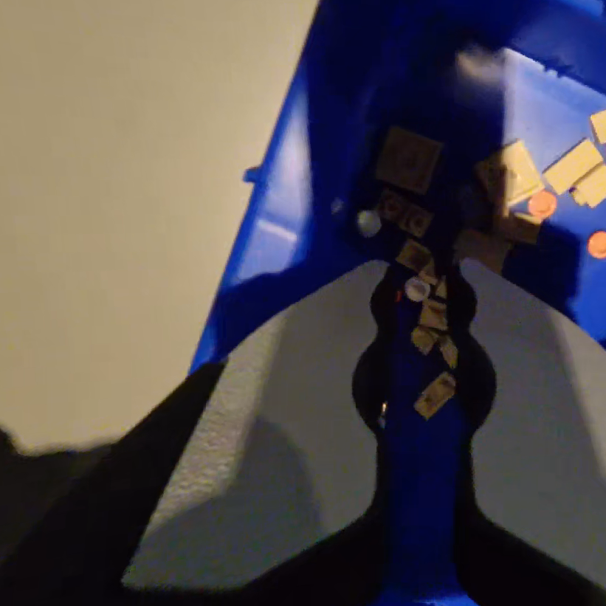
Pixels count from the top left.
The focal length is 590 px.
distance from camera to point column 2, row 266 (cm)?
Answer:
Estimated at 20.9 cm.
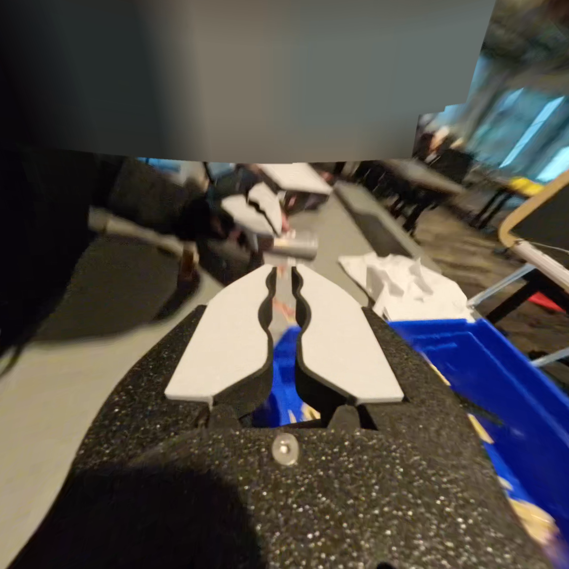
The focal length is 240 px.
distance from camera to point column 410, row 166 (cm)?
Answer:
Estimated at 270.1 cm.
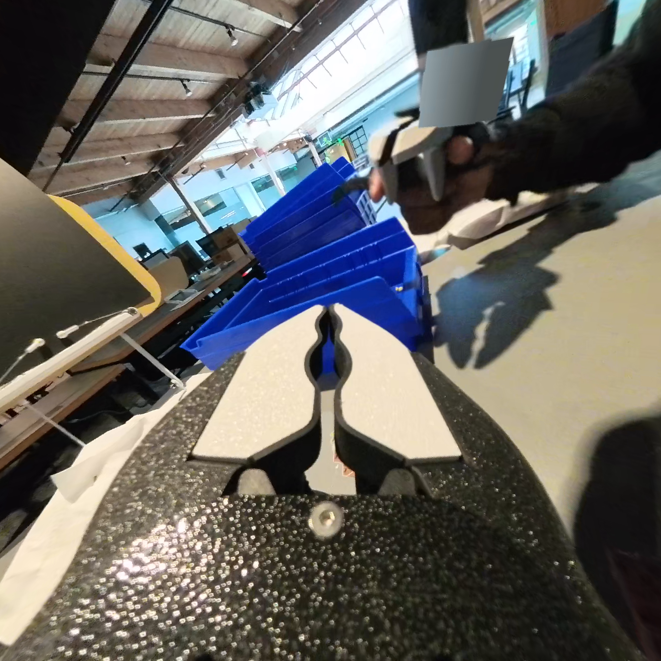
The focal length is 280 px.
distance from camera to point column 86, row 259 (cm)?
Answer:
Estimated at 44.2 cm.
